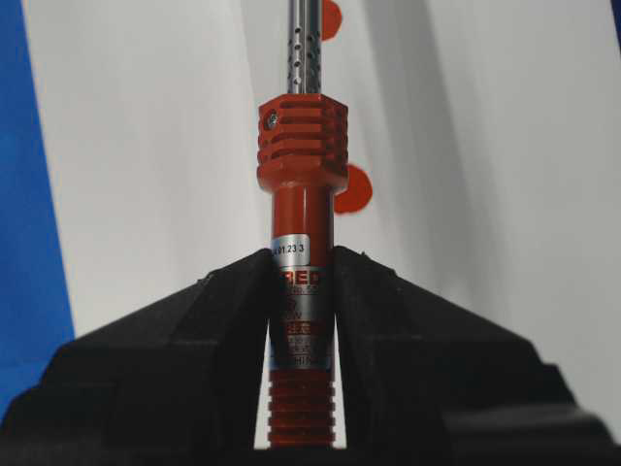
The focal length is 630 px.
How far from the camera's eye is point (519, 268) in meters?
0.24

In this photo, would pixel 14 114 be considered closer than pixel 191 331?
No

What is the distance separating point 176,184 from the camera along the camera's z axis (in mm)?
244

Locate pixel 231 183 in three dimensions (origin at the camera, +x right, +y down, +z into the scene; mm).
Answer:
(-29, -23, 244)

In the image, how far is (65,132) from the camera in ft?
0.81

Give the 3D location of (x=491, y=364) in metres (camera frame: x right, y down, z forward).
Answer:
(0.023, 0.015, 0.080)

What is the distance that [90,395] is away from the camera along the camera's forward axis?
0.07 m

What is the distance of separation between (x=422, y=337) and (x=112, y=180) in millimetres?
187

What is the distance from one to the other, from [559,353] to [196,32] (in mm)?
186

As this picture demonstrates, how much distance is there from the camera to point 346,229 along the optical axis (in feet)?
0.73

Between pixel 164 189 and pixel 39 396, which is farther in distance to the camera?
pixel 164 189

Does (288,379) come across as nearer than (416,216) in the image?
Yes

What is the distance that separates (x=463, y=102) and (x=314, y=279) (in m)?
0.12

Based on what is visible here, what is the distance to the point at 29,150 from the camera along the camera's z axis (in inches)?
9.97

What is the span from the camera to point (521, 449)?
6.6 cm

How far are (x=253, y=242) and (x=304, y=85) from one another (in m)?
0.09

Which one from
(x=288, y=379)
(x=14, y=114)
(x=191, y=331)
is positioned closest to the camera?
(x=191, y=331)

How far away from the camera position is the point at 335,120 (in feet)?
0.52

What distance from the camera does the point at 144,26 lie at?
0.811 feet

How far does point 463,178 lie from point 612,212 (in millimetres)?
58

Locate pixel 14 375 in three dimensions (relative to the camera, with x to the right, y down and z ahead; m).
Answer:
(-0.118, 0.054, 0.254)

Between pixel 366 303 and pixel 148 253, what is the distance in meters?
0.15

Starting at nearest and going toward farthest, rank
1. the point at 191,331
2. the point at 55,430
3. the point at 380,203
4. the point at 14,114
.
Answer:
the point at 55,430
the point at 191,331
the point at 380,203
the point at 14,114
